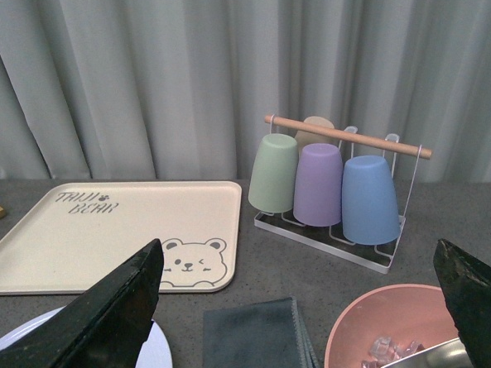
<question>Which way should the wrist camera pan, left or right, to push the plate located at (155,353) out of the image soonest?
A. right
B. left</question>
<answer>A</answer>
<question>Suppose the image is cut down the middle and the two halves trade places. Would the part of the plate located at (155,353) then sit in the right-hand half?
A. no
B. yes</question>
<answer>B</answer>
